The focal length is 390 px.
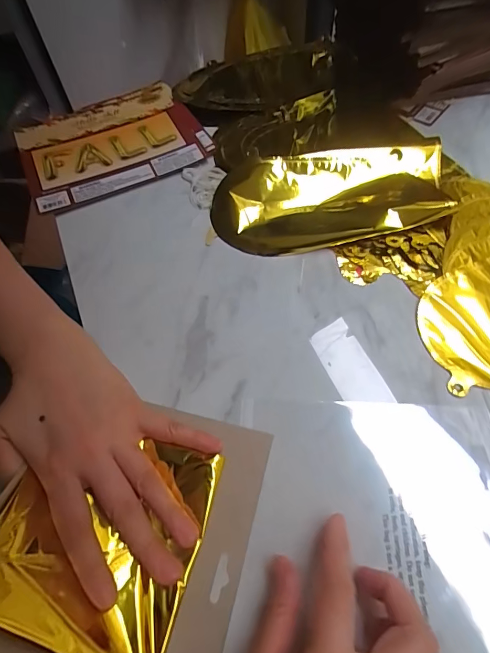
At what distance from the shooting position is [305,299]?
0.355 meters

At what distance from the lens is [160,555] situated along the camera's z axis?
9.87 inches

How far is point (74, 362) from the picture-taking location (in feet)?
0.940

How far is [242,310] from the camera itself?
1.172 ft

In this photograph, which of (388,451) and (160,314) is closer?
(388,451)

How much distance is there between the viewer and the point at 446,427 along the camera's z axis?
0.293m

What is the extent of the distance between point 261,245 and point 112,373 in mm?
186

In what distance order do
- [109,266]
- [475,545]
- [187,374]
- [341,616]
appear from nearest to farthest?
[341,616] → [475,545] → [187,374] → [109,266]

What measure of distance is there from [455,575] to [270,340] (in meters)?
0.206

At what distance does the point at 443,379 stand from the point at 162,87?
0.499 m

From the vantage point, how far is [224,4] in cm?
97.4

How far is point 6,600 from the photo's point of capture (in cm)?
20.9

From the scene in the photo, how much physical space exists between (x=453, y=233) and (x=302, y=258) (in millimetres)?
144

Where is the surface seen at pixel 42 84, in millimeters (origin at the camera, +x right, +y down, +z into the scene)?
(-520, -624, 1003)

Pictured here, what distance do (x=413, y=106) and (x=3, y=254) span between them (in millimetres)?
491

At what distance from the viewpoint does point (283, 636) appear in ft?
0.718

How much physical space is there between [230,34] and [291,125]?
70.7 cm

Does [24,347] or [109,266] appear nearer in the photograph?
[24,347]

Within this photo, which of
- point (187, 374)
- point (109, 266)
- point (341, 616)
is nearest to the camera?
point (341, 616)

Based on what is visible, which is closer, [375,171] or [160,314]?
[160,314]

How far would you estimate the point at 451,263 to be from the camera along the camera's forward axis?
356 mm

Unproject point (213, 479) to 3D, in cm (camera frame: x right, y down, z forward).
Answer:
(-2.2, 10.7, 27.9)

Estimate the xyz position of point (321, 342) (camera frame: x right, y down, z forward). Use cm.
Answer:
(6.6, 1.4, 33.6)
